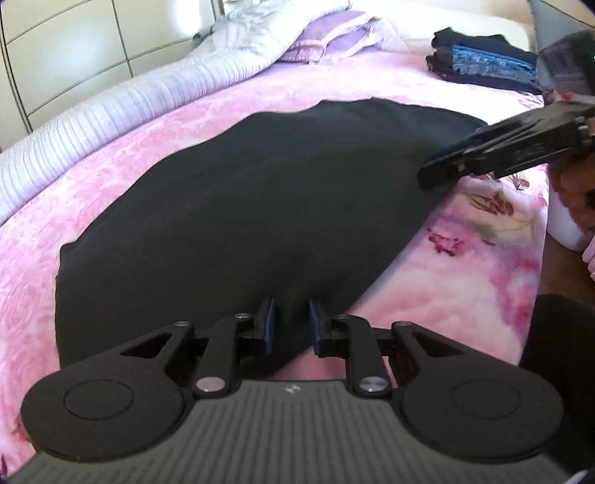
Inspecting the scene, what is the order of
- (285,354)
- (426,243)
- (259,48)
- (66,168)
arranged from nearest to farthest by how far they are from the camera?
(285,354) → (426,243) → (66,168) → (259,48)

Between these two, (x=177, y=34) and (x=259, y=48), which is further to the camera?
(x=177, y=34)

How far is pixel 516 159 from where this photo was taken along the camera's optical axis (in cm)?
13.0

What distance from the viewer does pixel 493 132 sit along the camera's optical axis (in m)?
0.173

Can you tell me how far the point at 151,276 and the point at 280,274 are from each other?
97 mm

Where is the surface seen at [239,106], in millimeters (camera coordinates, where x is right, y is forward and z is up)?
(-125, 589, 326)

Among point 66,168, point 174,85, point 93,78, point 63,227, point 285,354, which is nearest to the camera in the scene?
point 285,354

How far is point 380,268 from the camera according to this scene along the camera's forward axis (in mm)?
185

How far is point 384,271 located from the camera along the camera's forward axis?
185 mm

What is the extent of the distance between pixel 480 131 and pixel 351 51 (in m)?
1.059

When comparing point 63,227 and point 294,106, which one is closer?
point 63,227

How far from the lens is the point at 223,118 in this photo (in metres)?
0.542

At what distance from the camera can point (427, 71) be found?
2.347 ft

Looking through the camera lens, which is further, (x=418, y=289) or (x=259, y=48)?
(x=259, y=48)

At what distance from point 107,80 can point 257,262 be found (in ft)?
7.582

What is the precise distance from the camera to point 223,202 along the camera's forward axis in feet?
0.778

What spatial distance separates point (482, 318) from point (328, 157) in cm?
20.9

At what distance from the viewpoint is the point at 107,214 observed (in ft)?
0.894

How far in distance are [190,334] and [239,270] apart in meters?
0.095

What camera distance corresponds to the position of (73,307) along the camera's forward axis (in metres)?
0.176

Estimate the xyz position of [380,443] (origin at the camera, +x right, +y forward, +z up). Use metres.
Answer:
(0.017, 0.042, -0.039)

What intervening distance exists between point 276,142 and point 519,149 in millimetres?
263

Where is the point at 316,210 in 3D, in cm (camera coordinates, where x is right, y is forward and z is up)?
(1.9, 22.4, 2.8)
